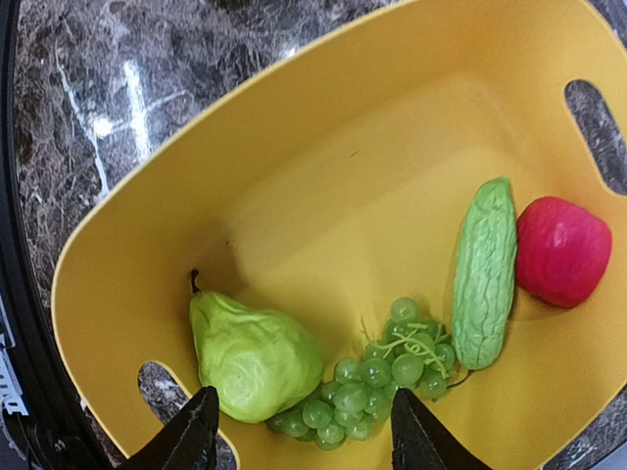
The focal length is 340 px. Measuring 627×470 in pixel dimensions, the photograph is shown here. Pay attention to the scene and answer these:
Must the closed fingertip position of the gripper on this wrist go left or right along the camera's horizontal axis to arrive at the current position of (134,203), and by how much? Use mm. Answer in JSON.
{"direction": "left", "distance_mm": 67}

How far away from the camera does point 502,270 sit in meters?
0.179

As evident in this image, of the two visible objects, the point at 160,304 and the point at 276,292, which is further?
the point at 276,292

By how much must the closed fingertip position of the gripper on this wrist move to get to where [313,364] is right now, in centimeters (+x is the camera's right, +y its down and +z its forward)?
(0.5, 1.8, 7.8)

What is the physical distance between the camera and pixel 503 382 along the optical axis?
0.583 ft

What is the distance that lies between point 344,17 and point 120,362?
0.269m

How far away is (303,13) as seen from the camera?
0.714ft

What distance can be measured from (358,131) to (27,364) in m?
0.357

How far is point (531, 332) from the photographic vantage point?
192 millimetres

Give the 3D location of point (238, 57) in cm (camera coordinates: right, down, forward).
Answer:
(-4.8, -13.1, 21.9)

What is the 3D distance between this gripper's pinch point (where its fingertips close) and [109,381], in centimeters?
9.9

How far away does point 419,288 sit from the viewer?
0.221m

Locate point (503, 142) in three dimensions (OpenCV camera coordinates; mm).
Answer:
(148, -69, 214)

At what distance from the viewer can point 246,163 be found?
0.165 m

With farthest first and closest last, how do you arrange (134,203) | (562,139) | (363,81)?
(562,139) → (363,81) → (134,203)

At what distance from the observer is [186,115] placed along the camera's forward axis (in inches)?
8.70

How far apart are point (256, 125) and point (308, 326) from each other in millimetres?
141

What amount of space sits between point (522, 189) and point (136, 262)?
0.262 meters

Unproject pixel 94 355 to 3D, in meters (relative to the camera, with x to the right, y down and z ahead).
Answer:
(-0.095, 0.054, 0.124)

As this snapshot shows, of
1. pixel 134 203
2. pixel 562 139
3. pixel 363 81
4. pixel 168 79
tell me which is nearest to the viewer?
pixel 134 203

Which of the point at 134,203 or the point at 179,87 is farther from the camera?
the point at 179,87

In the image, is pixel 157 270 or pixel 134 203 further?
pixel 157 270

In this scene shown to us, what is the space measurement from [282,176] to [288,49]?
9.8 cm

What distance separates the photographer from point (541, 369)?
0.164m

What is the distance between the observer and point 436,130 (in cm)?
21.6

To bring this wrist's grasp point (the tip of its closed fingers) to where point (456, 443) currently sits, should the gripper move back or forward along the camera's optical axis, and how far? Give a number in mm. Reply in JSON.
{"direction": "back", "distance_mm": 32}

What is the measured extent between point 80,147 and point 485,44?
11.77 inches
